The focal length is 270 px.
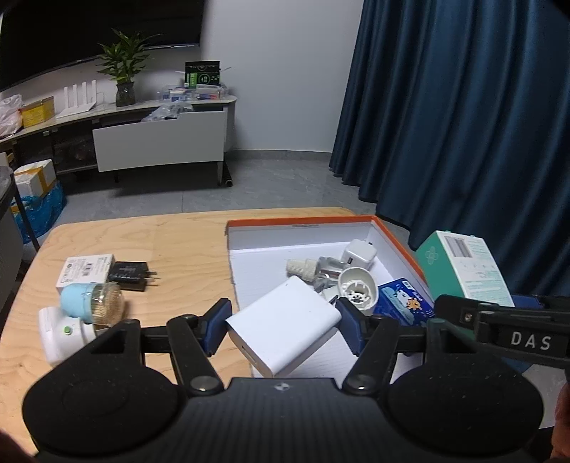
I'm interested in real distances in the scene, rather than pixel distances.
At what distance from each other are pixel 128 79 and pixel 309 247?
4.053 feet

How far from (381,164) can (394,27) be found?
776 millimetres

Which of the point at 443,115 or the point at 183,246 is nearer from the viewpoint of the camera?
the point at 183,246

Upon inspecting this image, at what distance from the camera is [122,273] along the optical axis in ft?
0.903

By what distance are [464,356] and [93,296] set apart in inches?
11.42

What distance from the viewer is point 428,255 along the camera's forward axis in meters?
0.176

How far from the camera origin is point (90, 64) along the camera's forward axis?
2.942ft

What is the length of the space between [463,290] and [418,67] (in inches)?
47.08

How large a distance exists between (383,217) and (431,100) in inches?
25.07

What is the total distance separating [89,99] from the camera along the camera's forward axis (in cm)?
100.5

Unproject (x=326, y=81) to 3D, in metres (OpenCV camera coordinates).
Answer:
(0.264, -1.014, 1.418)

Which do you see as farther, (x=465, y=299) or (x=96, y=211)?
(x=96, y=211)

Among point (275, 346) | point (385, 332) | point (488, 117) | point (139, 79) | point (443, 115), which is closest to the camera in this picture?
point (385, 332)

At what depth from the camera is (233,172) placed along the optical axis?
4.782 ft

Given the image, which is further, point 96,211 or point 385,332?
point 96,211

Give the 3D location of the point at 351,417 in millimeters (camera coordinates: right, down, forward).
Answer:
(14, 37, 47)

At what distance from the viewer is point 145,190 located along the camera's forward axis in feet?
3.928

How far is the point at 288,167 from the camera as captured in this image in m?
1.617

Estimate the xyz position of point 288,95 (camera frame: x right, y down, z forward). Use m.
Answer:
(0.027, -0.899, 1.439)

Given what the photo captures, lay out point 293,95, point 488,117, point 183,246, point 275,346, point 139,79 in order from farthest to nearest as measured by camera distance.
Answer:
point 293,95
point 139,79
point 488,117
point 183,246
point 275,346

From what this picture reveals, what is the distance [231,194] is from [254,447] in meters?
1.286

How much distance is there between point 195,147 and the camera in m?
1.038

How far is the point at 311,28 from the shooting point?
45.83 inches
